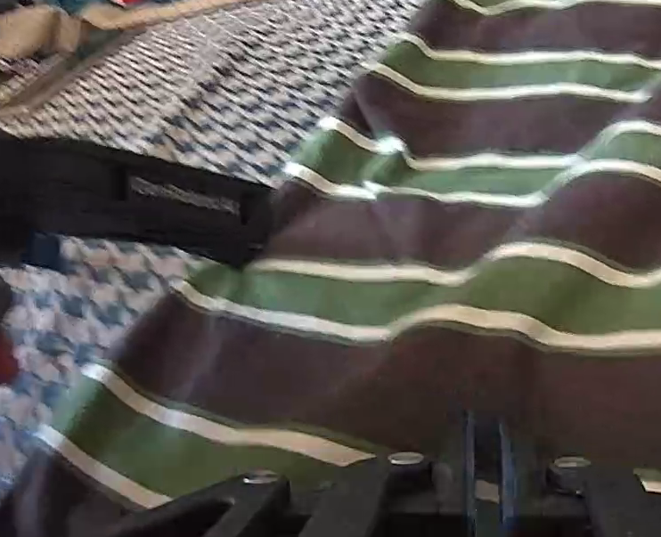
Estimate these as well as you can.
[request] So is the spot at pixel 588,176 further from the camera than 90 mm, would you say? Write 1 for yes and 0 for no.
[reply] 1
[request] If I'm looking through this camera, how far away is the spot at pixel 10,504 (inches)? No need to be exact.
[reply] About 8 in.
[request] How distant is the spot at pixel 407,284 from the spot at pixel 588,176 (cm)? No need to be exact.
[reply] Around 7 cm, point to point.
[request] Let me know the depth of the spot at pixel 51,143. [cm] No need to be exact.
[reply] 16 cm.
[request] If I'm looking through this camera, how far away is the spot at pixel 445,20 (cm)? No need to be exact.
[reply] Estimated at 33 cm.
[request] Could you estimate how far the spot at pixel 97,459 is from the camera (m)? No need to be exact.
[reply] 0.20 m from the camera.
